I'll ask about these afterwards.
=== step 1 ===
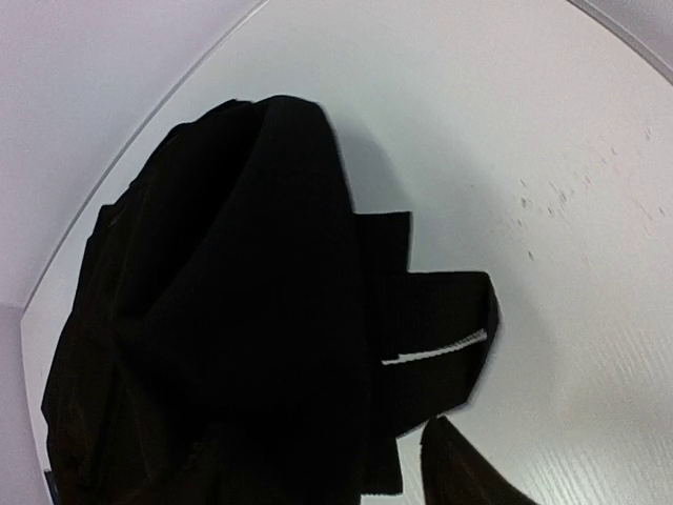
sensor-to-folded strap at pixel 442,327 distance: 21 centimetres
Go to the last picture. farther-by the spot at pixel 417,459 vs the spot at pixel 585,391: 4 centimetres
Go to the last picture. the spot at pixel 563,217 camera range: 19 centimetres
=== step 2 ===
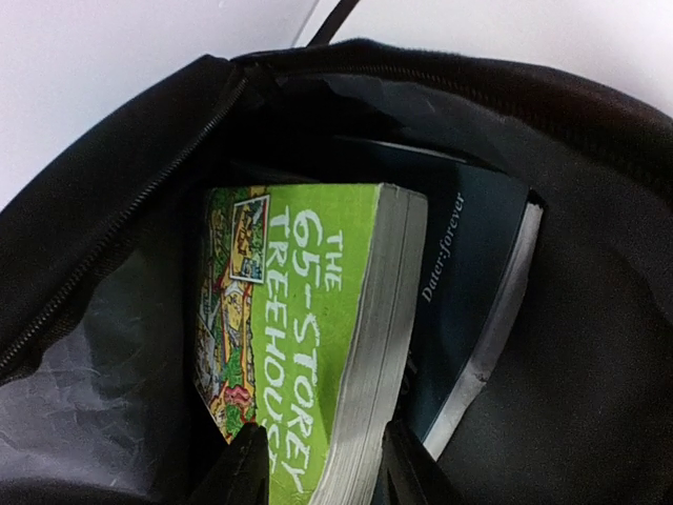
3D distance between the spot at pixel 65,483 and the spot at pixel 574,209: 27 centimetres
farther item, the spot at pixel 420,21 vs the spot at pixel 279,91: the spot at pixel 420,21
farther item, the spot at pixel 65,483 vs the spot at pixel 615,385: the spot at pixel 65,483
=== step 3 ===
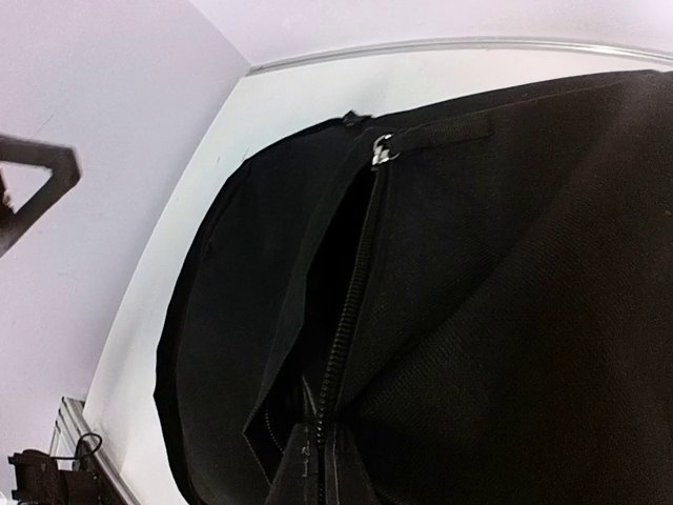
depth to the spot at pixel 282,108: 52 centimetres
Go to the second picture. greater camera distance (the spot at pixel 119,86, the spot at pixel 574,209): the spot at pixel 119,86
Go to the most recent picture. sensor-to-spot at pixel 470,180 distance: 17 centimetres
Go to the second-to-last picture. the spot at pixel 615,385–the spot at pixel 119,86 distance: 54 centimetres
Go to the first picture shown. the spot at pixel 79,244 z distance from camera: 51 centimetres
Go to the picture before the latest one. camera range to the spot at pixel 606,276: 10 centimetres
